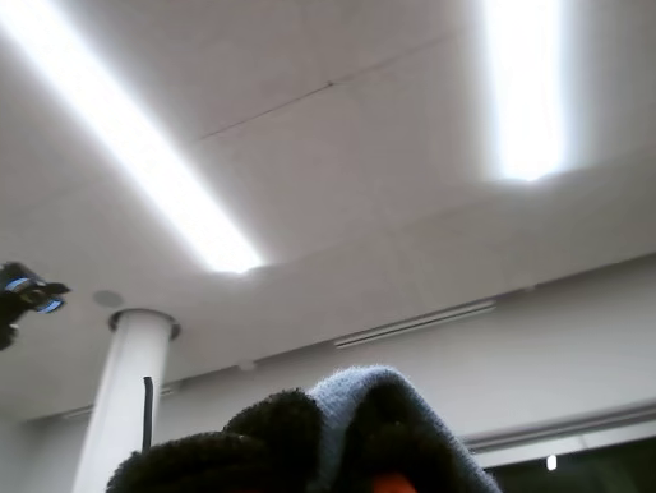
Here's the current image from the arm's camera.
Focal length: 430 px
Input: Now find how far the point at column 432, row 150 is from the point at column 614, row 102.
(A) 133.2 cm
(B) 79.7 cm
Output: B
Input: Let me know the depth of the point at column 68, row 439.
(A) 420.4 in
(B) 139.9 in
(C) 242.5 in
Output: B
